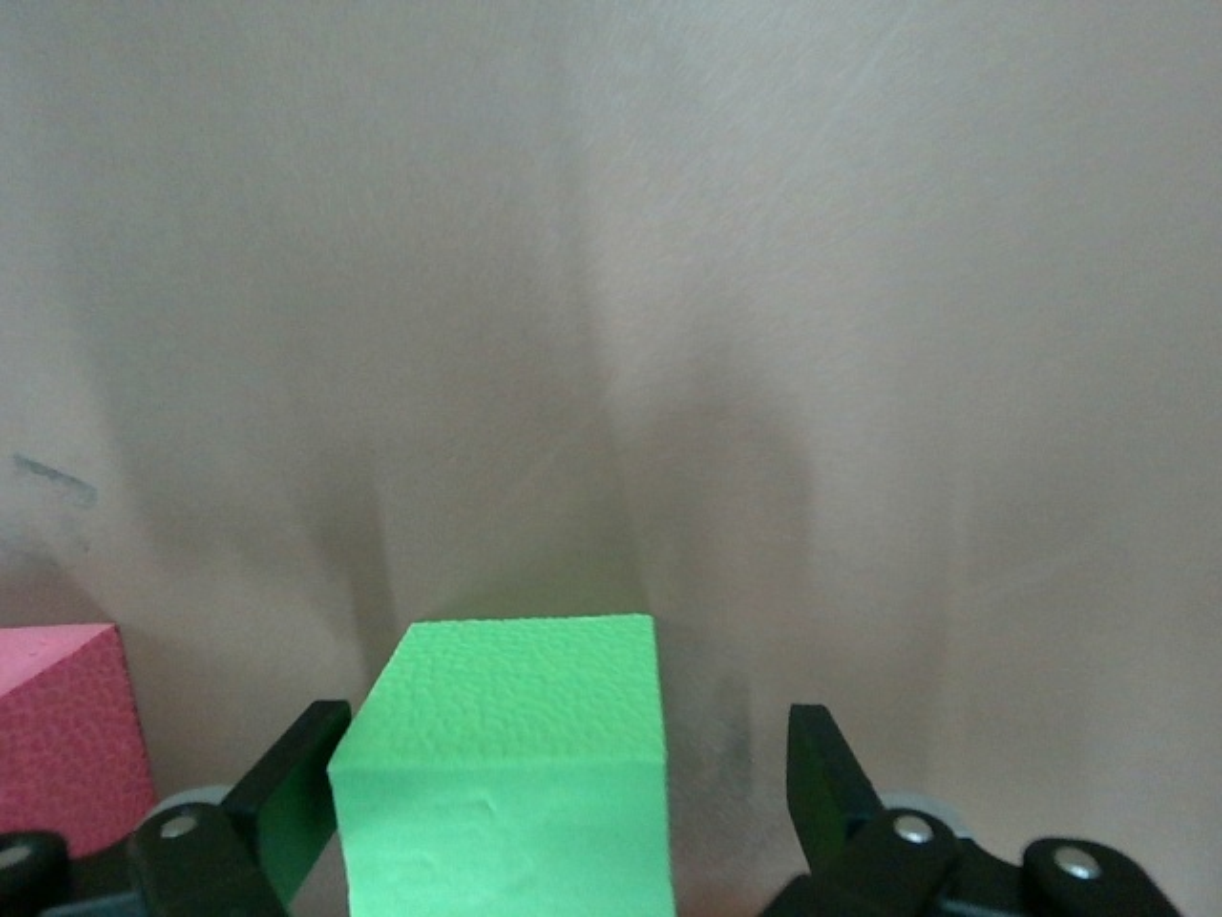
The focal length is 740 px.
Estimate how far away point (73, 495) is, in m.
0.175
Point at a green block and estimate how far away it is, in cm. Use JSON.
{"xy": [499, 768], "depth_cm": 12.4}
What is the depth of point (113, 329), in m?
0.167
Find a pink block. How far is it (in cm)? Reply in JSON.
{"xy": [73, 759], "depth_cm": 16.6}
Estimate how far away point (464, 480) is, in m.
0.175
